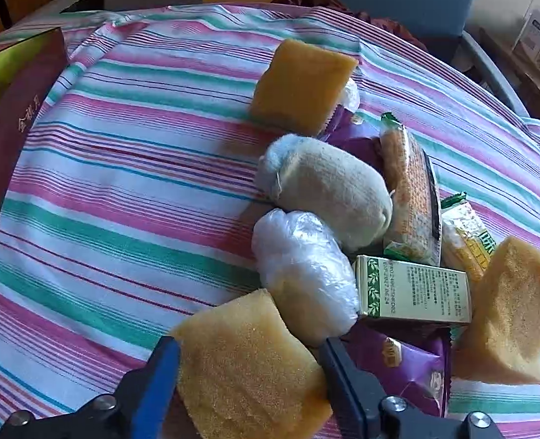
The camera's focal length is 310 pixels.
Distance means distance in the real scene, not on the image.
The straight-line distance between point 181,136 and point 478,76 is 1.240 meters.
The real-world distance between point 496,155 and point 337,78 is approximately 0.238 meters.
From where the picture was taken, point 27,355 is about 0.114 meters away.
Checking point 181,136 against point 168,220, the one with less depth is point 168,220.
Point 478,76 appears at a camera distance of 0.908 meters.
From the camera's viewpoint, the farther of point 496,155 and point 32,50 is point 496,155.
Measured in 3D, the distance from point 168,220 to point 27,355 is 0.116 meters.
